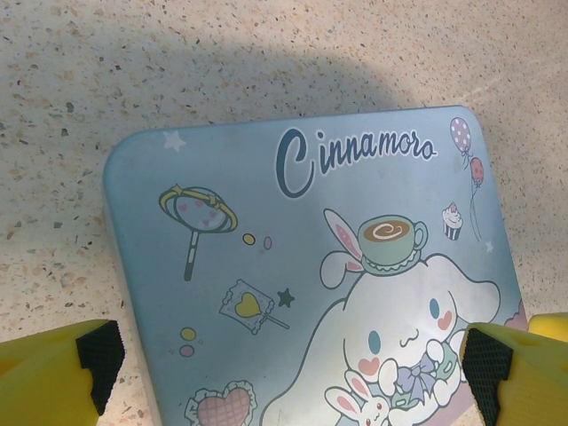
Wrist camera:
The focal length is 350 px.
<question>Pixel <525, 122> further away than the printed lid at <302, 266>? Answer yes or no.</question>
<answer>yes</answer>
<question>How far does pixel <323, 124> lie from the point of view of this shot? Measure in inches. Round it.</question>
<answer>5 inches</answer>
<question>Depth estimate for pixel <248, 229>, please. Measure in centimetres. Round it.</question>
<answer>10 centimetres</answer>
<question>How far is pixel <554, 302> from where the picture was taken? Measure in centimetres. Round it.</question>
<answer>33 centimetres</answer>
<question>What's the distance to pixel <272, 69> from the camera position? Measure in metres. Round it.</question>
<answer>0.21 metres</answer>
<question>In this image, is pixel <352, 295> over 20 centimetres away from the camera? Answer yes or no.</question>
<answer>no</answer>
